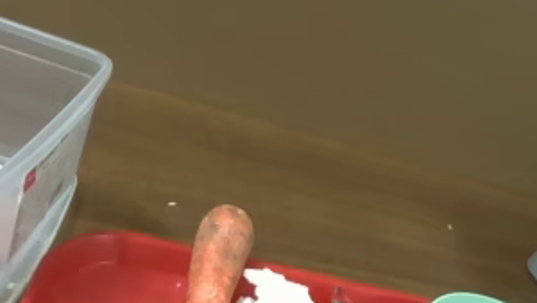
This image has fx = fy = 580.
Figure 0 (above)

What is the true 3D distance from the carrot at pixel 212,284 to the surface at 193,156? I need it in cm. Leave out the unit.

21.1

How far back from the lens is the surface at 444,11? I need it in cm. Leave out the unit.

60.6

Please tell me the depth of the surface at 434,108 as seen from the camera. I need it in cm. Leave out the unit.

65.4

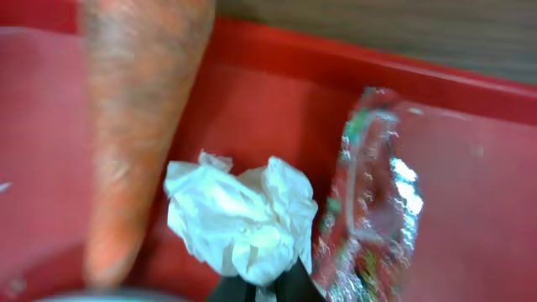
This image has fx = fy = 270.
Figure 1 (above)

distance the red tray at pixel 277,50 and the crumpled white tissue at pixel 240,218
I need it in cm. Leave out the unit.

6.4

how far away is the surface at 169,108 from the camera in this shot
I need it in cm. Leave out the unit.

8.7

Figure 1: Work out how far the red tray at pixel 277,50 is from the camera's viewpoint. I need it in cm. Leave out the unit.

10.5

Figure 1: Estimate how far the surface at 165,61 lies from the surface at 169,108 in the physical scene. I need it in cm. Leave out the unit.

1.5

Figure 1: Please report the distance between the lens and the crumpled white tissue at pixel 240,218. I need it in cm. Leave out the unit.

8.7

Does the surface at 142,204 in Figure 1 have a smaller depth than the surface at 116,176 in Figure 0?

Yes.

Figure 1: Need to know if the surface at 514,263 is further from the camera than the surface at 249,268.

Yes.

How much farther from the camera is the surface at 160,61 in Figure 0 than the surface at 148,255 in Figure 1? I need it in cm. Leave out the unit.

48.6

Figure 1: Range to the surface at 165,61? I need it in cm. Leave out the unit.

7.8

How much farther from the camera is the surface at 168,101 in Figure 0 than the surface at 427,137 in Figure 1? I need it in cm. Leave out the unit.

47.4

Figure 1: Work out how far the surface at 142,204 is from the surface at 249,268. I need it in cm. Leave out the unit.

5.4

